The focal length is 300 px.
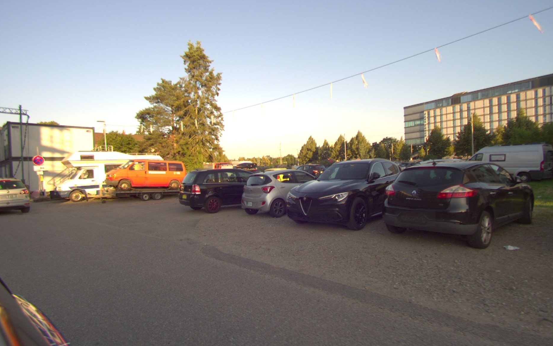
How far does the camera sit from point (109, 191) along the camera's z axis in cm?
1725

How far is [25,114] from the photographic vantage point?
23.0 m

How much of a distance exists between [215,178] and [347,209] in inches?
240

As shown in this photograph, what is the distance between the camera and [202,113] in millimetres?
42776

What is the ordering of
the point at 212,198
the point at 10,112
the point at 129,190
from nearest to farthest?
the point at 212,198 → the point at 129,190 → the point at 10,112

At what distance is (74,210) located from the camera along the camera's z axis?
14.0 meters

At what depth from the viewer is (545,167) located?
59.1 feet

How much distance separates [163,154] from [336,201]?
146ft

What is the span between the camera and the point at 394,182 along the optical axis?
5533 millimetres

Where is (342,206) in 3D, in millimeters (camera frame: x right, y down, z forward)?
(1399, 686, 6335)

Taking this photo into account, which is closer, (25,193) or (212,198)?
(212,198)

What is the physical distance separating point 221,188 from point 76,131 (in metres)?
22.3

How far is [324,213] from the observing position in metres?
6.47

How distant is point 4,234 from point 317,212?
853 centimetres

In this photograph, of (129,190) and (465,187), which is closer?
(465,187)

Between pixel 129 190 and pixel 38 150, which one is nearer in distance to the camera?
pixel 129 190

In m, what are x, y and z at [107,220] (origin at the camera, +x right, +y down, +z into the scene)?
(-5.91, 1.61, 10.40)

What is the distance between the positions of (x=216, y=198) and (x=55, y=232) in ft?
15.9

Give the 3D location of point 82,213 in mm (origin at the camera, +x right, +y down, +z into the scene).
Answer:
(-8445, 1701, 12926)

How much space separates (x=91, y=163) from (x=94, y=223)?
10198 millimetres

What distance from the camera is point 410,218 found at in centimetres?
531

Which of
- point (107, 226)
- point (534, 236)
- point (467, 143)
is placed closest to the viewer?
point (534, 236)

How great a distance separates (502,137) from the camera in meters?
69.1
